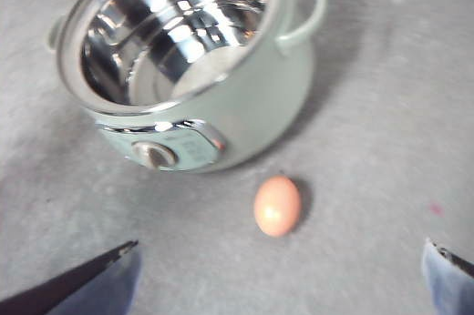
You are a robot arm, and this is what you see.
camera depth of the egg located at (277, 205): 37.9 centimeters
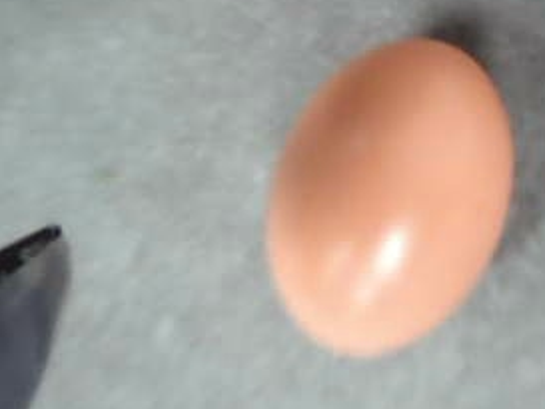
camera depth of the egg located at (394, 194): 14.9 centimeters
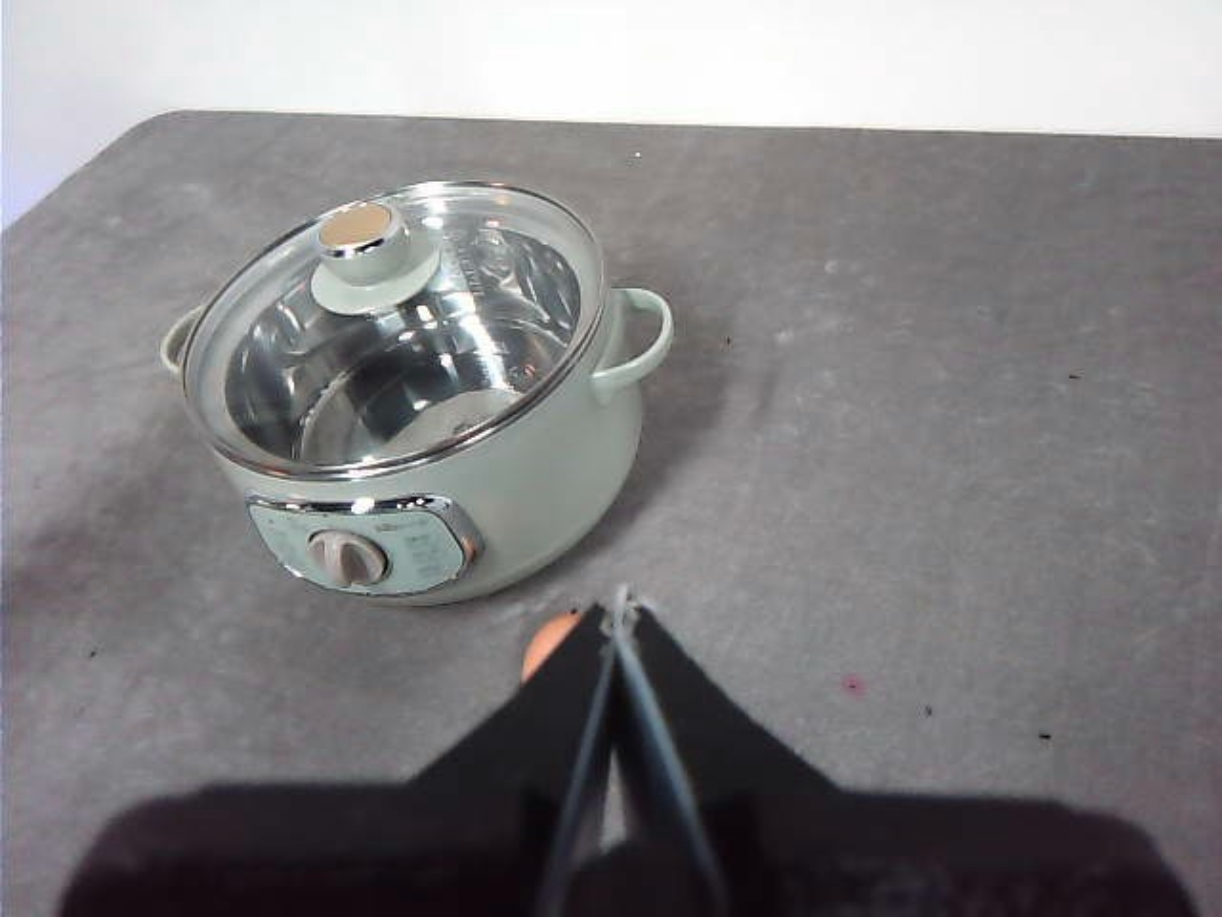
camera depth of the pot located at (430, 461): 39.9 centimeters
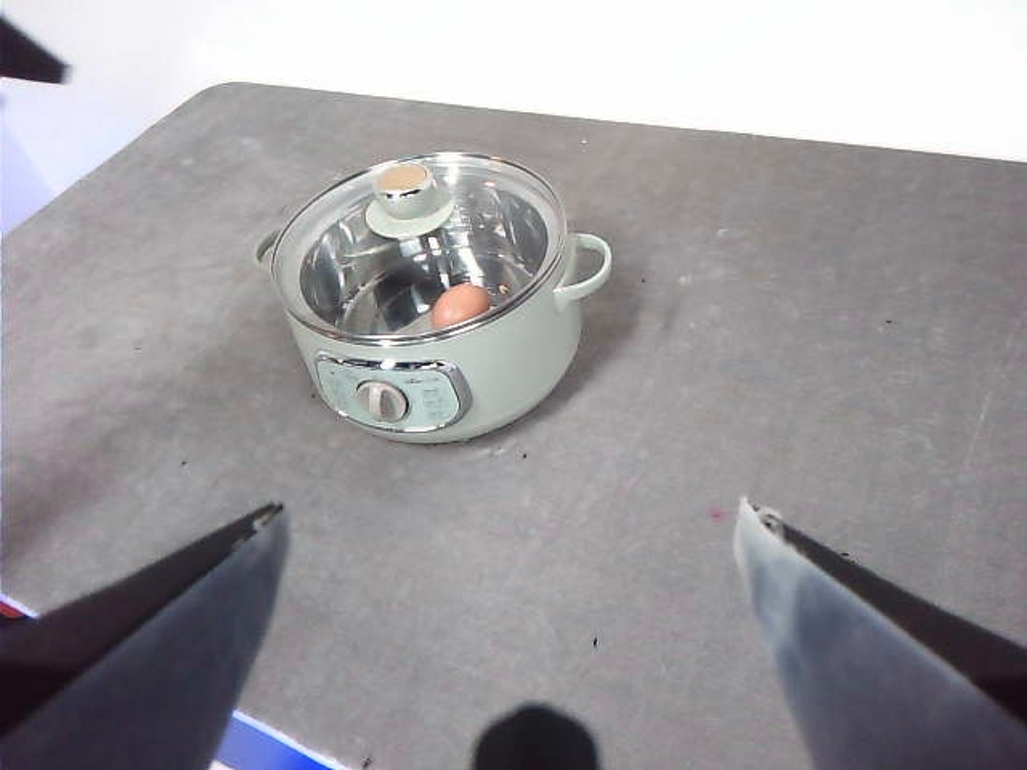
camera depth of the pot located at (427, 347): 50.3 centimeters
